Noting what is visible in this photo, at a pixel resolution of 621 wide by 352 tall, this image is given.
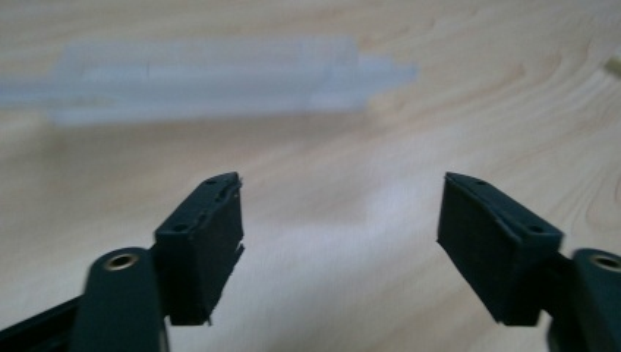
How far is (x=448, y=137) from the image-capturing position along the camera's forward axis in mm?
213

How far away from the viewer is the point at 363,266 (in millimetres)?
153

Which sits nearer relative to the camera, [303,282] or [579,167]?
[303,282]

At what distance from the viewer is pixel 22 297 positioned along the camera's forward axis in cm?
13.6

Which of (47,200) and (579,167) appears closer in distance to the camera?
(47,200)

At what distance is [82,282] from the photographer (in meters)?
0.141

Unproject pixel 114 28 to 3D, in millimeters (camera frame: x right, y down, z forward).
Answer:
(-176, -132, 283)

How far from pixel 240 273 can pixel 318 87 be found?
0.151m

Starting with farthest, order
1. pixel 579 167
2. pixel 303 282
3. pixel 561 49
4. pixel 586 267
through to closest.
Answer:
pixel 561 49 → pixel 579 167 → pixel 303 282 → pixel 586 267

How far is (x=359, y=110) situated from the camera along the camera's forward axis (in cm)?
22.5

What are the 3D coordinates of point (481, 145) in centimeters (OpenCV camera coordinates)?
(11.3, -2.0, 20.9)

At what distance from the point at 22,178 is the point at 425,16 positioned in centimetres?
35.8

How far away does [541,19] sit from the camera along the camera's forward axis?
13.25 inches

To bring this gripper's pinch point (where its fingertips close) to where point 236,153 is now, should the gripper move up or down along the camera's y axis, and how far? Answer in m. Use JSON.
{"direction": "up", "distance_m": 0.022}

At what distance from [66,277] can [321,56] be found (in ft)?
0.748

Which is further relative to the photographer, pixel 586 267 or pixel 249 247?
pixel 249 247

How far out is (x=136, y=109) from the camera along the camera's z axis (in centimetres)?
21.6

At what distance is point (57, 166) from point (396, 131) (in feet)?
0.679

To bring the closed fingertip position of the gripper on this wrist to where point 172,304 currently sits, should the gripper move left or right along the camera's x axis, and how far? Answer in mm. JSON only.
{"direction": "left", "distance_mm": 42}

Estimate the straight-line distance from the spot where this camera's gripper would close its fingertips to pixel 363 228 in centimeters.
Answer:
5.9

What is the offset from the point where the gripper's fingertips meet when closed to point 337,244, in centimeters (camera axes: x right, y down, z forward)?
(0.4, 2.7, 4.6)

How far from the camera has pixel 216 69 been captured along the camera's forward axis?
0.249 meters

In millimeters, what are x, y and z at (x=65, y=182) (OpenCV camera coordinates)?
(-136, 3, 175)

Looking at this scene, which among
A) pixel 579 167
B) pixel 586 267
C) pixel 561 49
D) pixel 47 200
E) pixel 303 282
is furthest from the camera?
pixel 561 49

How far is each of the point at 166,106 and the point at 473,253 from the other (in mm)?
208

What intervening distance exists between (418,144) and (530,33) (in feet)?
0.731

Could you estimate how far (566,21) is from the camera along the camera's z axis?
1.108ft
